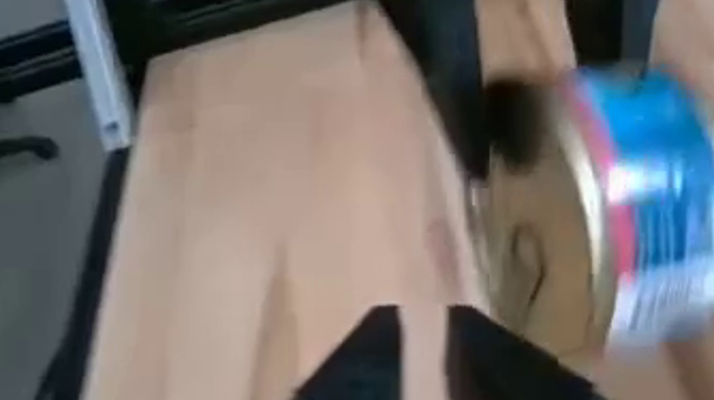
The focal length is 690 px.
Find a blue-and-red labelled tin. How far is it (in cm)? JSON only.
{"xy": [606, 204], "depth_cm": 15.7}
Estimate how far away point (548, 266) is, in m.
0.180
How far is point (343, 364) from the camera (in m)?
0.082
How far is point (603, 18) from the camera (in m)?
0.215
